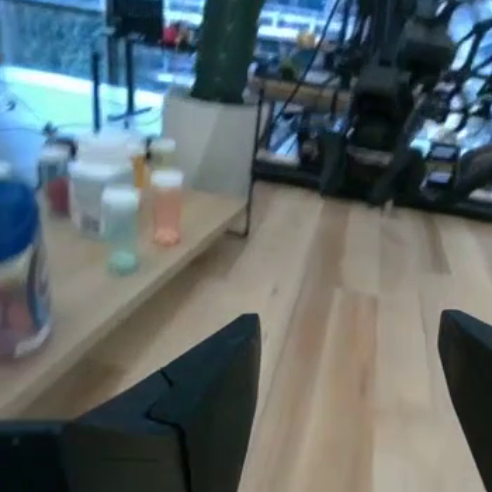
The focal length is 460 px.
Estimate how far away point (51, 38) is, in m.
4.08
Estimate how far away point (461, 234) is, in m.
0.67
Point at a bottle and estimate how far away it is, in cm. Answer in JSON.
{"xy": [121, 200], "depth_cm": 32.8}
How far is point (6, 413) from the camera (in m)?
0.23
